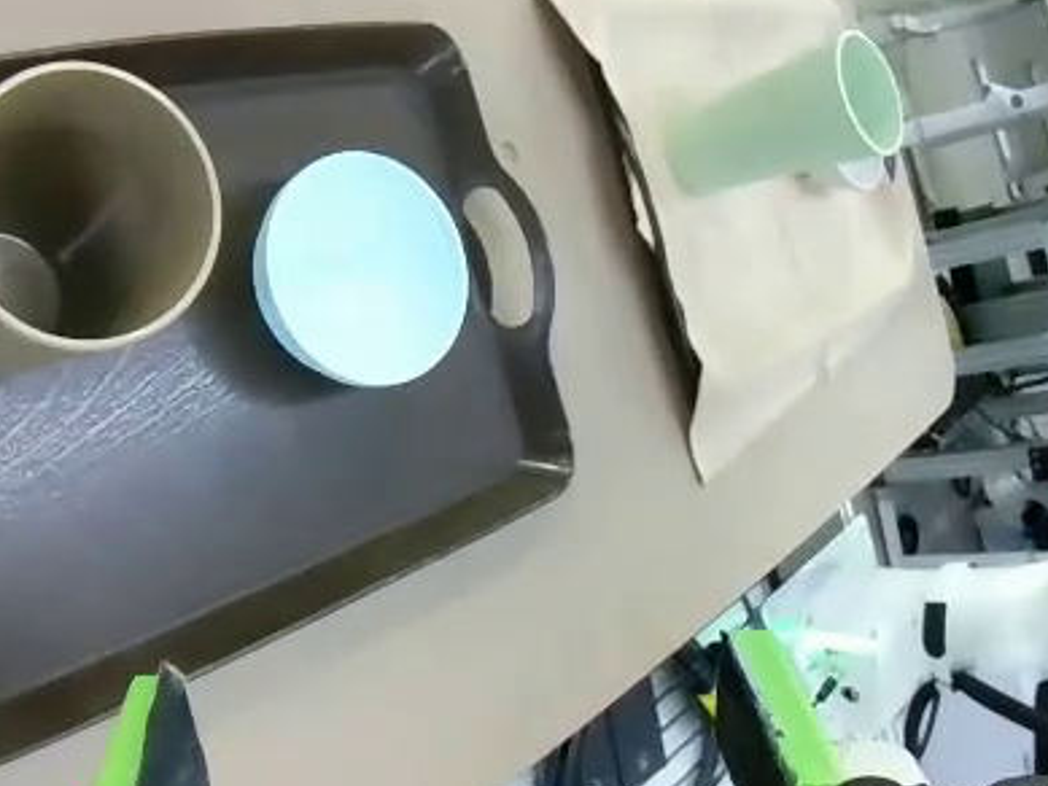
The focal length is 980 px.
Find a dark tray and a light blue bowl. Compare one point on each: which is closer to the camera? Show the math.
Dark tray: at (82, 523), depth ≈ 39.4 cm
Light blue bowl: at (356, 254), depth ≈ 45.3 cm
Comparison: 39.4 < 45.3
Closer: dark tray
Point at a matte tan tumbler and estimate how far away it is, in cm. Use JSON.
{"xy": [82, 200], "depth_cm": 34.4}
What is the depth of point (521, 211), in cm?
56.3
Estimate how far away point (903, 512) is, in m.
2.693
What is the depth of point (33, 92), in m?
0.262
